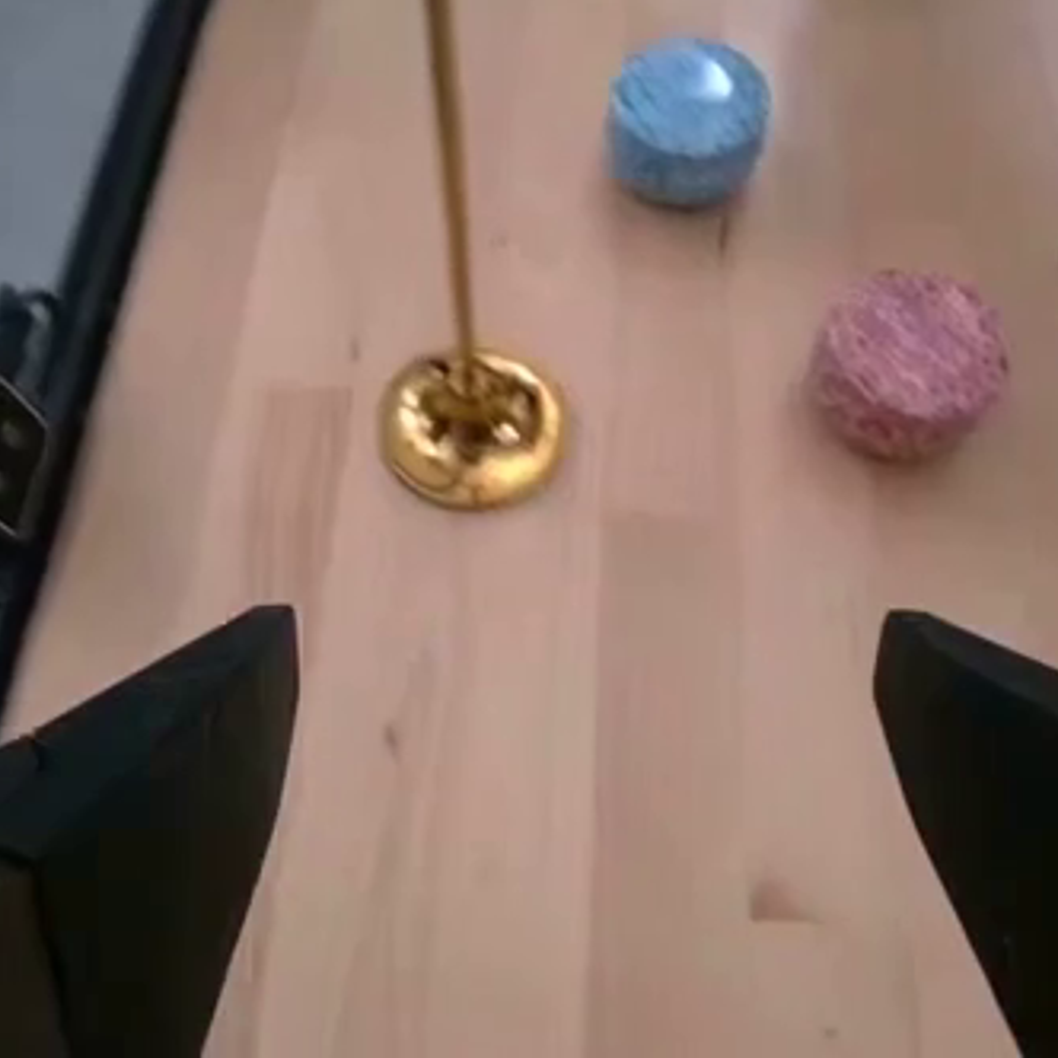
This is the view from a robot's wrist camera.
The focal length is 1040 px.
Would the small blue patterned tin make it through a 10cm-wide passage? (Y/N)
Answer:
Y
